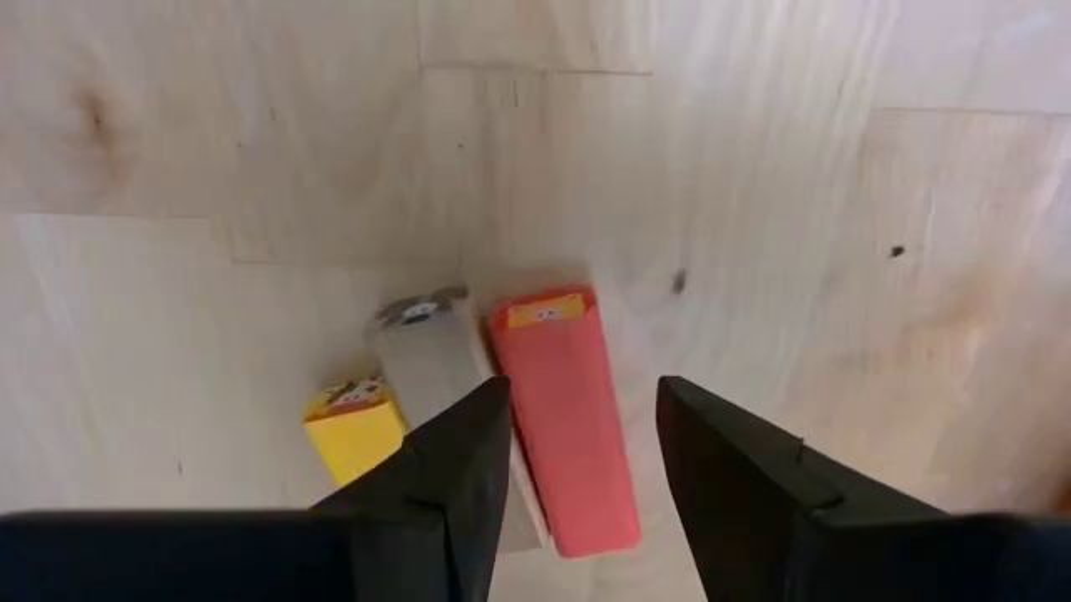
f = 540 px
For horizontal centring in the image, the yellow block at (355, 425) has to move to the right.
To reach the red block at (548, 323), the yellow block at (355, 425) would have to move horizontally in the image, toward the right.
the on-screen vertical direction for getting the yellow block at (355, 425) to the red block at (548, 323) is up
